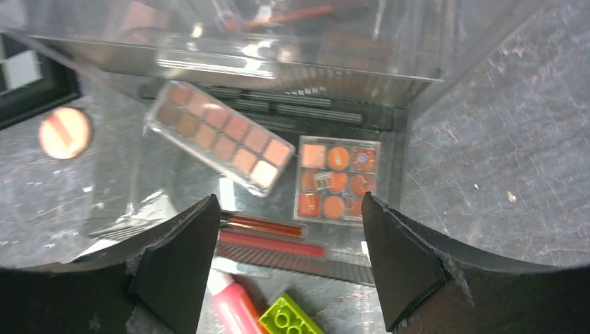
Operator: With 70 mm more along my pointing direction, would I still be short of the eyeshadow palette @ column 211, row 131? Yes or no?
Robot: yes
Operator: Estimate the straight-line distance from the gripper tips to the green brick.
Robot: Roughly 185 mm.
Operator: Is the gripper more to the left than the eyeshadow palette @ column 211, row 131 is? Yes or no?
Robot: no
